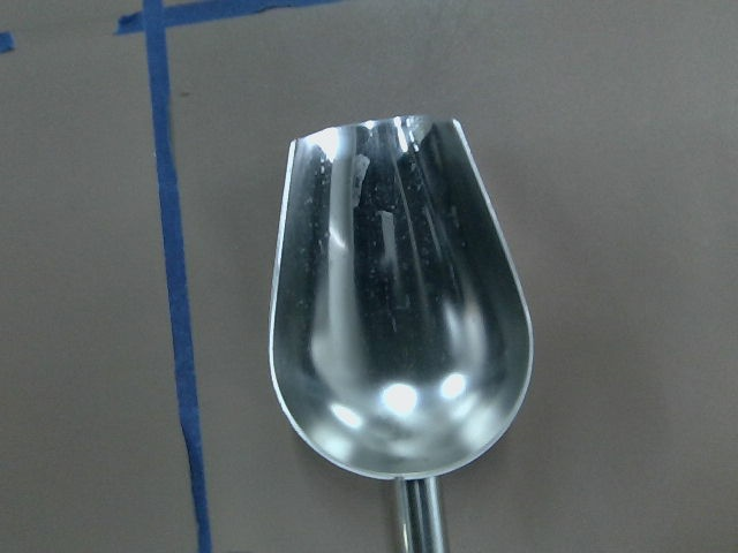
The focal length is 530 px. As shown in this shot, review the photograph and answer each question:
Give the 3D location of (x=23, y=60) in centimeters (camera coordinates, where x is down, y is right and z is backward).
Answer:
(-10.4, -16.9, -25.8)

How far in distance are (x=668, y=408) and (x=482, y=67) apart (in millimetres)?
171

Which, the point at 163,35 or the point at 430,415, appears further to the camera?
the point at 163,35

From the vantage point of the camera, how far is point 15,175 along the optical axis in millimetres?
258

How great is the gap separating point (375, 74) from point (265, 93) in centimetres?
5.1

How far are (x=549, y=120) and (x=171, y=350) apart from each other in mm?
202

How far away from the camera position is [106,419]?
25.3 cm

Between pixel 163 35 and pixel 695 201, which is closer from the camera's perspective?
pixel 695 201

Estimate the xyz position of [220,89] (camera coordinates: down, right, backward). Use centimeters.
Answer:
(-8.7, -7.0, -24.9)

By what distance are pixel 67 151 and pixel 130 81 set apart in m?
0.046

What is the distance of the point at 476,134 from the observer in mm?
238

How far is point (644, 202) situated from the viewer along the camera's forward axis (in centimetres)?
23.2

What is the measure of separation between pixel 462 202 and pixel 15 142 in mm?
217

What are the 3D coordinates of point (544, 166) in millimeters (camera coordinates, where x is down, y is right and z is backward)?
(-48, 77, -236)

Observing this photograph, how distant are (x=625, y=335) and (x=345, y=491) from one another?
0.468ft

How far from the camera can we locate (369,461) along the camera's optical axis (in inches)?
8.57

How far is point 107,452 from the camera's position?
0.831ft

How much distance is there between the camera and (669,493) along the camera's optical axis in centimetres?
23.1

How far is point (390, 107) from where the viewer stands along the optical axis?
242mm

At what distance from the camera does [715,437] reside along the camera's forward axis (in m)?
0.229

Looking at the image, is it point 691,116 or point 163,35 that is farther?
point 163,35
